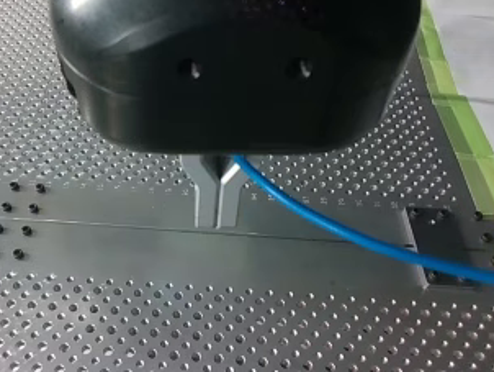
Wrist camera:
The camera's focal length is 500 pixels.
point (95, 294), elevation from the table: 0.0cm
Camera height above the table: 43.8cm
